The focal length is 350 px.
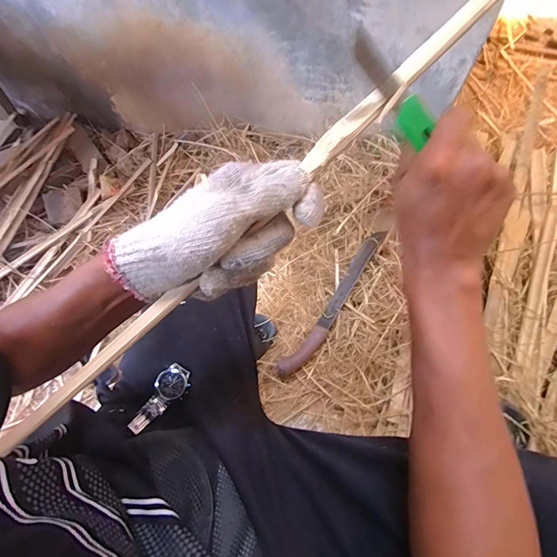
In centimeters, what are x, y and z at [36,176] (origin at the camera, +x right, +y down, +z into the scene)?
(-70.9, -29.9, 103.4)

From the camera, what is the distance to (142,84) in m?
0.993

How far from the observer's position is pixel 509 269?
0.742 metres

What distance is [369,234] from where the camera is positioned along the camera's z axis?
0.870 meters

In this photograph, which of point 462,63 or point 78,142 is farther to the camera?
point 78,142

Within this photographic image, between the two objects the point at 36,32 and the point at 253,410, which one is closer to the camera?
the point at 253,410

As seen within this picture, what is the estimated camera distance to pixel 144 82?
38.83 inches

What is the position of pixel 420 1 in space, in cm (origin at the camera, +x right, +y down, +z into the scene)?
(26.6, -52.0, 66.1)

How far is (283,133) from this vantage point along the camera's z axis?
0.993 metres

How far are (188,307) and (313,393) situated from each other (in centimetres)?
42.6

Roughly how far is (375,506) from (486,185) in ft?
0.942

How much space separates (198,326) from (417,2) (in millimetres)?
717

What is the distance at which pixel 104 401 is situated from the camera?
48.4cm

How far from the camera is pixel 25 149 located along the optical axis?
106.9 centimetres

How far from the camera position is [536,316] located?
2.287 ft

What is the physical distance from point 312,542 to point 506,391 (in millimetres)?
557

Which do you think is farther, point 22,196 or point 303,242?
point 22,196

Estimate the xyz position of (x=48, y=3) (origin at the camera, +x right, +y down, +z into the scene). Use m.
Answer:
(-0.548, -0.656, 0.840)

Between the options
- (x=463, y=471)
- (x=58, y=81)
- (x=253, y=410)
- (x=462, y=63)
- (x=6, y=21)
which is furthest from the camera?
(x=58, y=81)

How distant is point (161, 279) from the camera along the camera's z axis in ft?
0.796

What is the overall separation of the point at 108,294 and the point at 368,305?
60.4 centimetres

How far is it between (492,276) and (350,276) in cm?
29.2

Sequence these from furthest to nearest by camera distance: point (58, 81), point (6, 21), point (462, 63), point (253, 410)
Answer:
point (58, 81)
point (6, 21)
point (462, 63)
point (253, 410)
